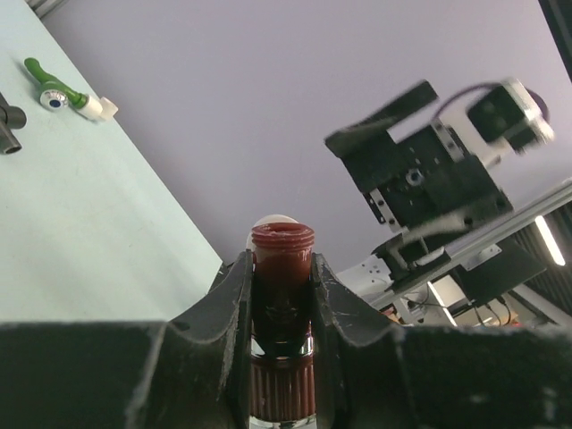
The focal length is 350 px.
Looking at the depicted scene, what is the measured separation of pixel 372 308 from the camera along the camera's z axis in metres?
0.081

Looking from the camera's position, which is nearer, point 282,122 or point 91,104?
point 91,104

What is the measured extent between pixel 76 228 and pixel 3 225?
96mm

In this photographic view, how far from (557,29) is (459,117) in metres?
0.690

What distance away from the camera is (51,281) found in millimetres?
380

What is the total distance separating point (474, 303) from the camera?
0.973m

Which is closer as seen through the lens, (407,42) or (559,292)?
(407,42)

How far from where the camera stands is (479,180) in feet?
0.968

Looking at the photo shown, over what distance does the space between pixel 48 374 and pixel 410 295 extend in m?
1.188

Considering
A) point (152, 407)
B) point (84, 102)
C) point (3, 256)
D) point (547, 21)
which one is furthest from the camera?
point (547, 21)

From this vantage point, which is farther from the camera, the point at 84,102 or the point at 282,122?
the point at 282,122

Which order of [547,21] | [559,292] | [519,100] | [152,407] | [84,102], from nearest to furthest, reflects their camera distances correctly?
1. [152,407]
2. [519,100]
3. [84,102]
4. [547,21]
5. [559,292]

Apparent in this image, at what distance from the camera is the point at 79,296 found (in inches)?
15.89

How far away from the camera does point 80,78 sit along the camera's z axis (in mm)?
717

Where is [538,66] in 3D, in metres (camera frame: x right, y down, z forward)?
(0.571, -0.345, 0.792)

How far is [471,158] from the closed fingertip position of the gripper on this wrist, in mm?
229

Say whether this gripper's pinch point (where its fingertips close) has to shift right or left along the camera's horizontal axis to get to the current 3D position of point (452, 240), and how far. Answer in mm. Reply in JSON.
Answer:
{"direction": "right", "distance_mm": 144}

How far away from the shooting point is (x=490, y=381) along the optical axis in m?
0.031

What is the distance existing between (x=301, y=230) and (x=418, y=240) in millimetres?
206

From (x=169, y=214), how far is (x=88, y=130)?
0.216 m

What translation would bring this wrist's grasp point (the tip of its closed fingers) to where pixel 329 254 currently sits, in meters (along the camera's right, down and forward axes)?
(0.106, 0.079, 0.759)

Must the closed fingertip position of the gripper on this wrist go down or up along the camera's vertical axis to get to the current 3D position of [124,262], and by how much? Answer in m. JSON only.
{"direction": "down", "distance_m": 0.049}

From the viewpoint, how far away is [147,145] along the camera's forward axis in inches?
32.91

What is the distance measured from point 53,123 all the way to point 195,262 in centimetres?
34.2

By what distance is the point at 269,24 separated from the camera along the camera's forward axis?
2.536 ft

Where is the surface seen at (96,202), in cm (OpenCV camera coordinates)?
(-29.6, -2.3, 53.3)

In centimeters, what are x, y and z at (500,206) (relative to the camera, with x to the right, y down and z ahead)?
(17.4, -0.9, 28.6)
